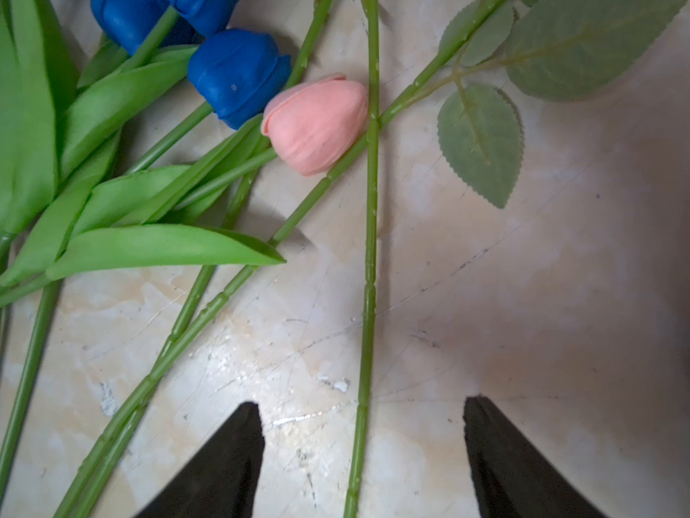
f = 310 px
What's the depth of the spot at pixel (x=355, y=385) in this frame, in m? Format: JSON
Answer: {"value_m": 0.149}
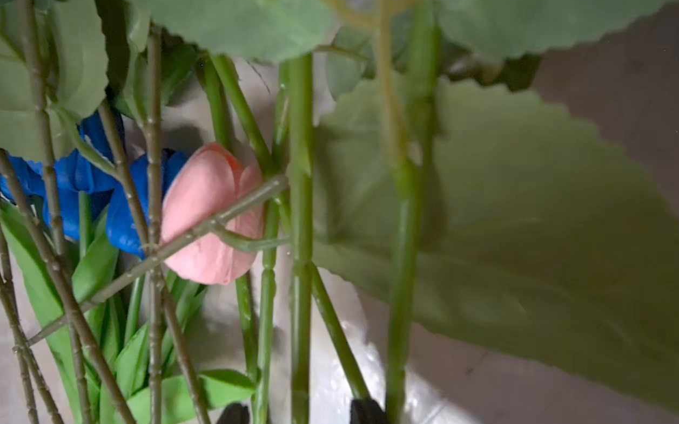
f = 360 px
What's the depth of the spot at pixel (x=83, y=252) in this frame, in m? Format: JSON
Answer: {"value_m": 0.151}
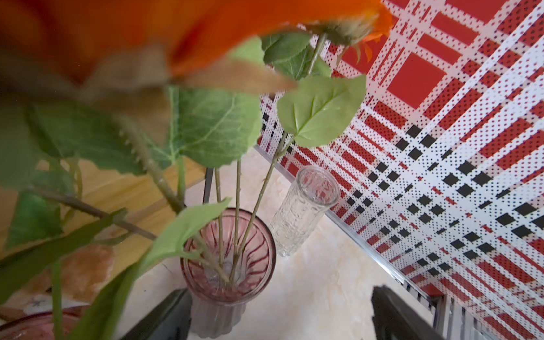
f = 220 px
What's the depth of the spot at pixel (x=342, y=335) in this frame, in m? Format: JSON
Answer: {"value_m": 0.402}
